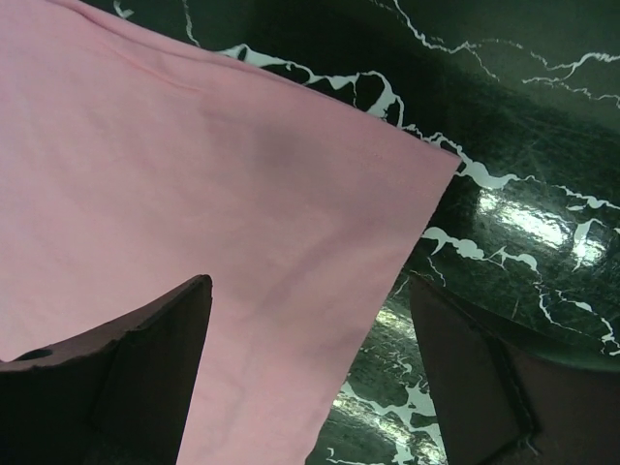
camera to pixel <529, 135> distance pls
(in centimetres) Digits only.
15.7
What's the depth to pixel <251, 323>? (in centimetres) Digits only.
21.6
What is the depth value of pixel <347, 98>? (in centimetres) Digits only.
17.1
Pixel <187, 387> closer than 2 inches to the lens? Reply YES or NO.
NO
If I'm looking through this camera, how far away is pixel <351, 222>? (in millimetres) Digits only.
186
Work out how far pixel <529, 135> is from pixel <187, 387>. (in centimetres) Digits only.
16.3
